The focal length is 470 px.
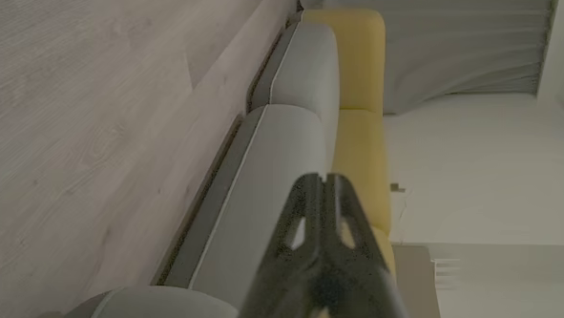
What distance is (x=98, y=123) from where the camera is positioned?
3.062 ft

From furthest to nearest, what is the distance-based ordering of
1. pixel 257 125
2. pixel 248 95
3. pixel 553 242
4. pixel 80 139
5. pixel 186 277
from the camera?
pixel 553 242 → pixel 248 95 → pixel 257 125 → pixel 186 277 → pixel 80 139

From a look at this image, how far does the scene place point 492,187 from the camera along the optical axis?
112.67 inches

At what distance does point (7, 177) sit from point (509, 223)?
8.347 feet

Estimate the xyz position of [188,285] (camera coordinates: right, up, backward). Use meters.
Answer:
(-0.209, -0.283, -1.103)

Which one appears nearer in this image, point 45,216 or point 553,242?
point 45,216

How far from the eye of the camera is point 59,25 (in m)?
0.800

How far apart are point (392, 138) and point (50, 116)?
290.6 centimetres

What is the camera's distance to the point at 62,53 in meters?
0.814

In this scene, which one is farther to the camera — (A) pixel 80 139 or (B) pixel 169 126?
(B) pixel 169 126

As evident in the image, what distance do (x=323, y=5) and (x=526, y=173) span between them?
186.1 cm

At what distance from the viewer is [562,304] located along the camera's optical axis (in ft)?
7.973

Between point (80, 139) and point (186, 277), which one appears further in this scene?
point (186, 277)

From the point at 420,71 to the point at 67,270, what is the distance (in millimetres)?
3414

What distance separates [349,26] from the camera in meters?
2.928

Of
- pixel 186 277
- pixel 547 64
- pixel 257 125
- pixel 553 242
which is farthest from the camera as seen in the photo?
pixel 547 64

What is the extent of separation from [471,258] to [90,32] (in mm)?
2276

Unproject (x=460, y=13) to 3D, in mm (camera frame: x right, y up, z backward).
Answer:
(1439, 1179, -3602)

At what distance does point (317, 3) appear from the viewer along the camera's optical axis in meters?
3.464

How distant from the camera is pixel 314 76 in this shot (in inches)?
83.09

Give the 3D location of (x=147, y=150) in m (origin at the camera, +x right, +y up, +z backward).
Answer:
(-0.312, 0.022, -1.134)

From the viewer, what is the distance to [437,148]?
3.290m

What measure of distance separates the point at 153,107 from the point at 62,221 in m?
0.402
